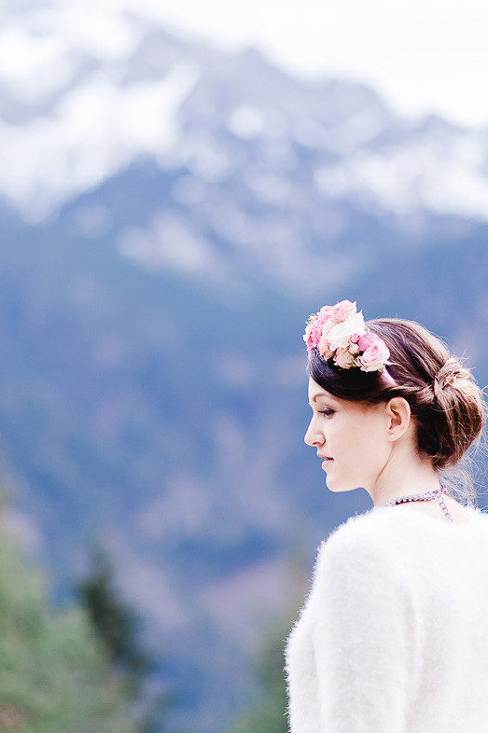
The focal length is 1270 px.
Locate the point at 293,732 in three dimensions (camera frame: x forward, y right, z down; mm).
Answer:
(2328, 91, 671)

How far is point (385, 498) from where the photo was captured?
240 centimetres

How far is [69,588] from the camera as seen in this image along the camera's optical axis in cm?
3399

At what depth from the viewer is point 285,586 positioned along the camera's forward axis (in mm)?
26515

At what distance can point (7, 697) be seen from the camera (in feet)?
79.7

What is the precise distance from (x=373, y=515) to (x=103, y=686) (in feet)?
96.5

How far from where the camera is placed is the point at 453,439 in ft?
7.95

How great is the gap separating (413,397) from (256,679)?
84.0 ft

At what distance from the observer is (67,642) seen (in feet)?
84.9

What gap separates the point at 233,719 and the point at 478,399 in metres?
31.5

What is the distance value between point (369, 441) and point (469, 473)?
1.18ft

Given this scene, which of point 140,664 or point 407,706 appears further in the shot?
point 140,664

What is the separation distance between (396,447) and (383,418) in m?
0.06

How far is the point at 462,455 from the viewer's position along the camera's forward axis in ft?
8.06

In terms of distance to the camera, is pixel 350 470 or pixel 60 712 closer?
pixel 350 470

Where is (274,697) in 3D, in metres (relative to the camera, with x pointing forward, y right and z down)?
(23.71, 0.58, 6.18)

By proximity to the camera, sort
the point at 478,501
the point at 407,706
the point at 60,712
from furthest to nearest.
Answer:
the point at 60,712
the point at 478,501
the point at 407,706

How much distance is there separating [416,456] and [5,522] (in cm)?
3178

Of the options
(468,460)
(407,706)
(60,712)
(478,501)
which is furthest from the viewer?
(60,712)

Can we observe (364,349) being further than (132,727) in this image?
No

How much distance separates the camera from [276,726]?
903 inches

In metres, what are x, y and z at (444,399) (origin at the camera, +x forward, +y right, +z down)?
(2.38, 0.38, 0.06)

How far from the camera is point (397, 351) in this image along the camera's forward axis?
242 centimetres
